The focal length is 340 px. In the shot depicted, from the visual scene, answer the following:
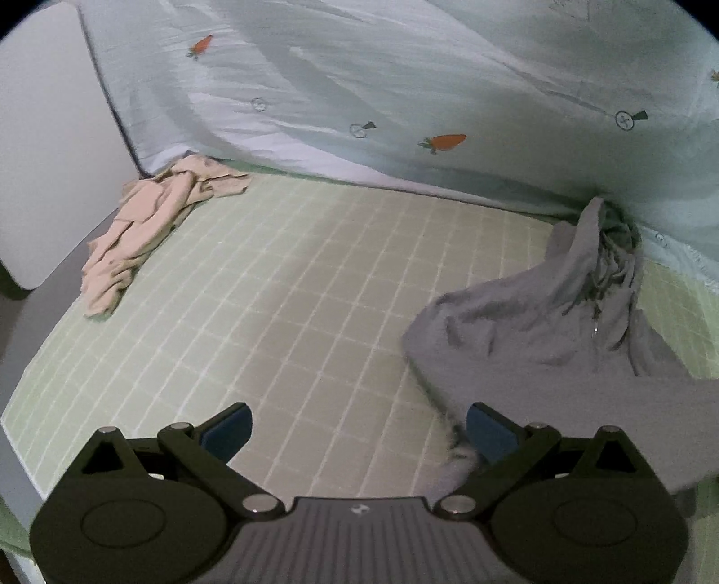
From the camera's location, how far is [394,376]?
30.5 cm

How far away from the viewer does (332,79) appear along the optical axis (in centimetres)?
40.2

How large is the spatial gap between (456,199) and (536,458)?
48.6cm

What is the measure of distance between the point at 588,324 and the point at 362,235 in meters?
0.31

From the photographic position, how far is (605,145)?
0.30m

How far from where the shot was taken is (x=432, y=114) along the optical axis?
0.39 metres

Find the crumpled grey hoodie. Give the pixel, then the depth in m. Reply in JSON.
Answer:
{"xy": [561, 332], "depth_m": 0.298}

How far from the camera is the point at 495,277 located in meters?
0.38

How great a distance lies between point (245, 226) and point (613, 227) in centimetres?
58.5

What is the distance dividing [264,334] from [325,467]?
6.14 inches

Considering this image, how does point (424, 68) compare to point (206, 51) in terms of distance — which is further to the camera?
point (206, 51)

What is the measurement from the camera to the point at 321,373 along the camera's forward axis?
0.31 meters

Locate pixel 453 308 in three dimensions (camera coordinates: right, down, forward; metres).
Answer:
(0.100, -0.008, 0.325)

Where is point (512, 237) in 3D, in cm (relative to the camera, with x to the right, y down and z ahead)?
(22.7, -11.2, 42.9)

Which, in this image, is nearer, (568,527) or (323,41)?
(568,527)

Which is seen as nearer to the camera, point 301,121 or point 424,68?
point 424,68

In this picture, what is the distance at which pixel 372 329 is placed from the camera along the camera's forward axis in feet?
1.12

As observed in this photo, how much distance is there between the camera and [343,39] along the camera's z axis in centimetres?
34.0
